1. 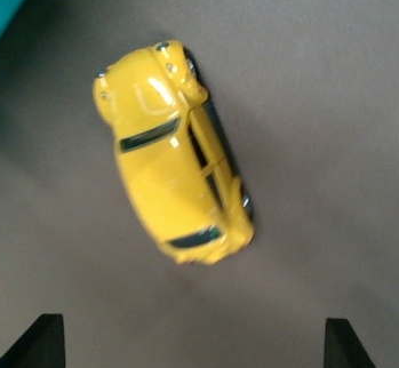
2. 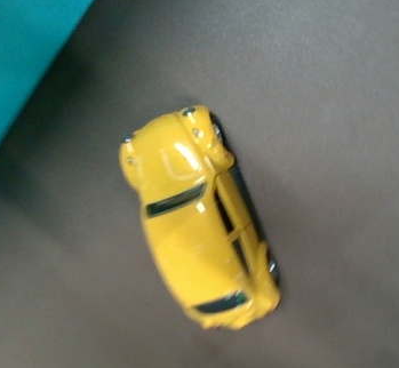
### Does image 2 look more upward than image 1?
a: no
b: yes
b

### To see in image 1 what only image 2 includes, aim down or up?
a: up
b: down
a

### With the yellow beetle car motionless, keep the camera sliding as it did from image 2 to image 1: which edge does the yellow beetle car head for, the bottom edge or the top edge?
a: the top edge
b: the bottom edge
a

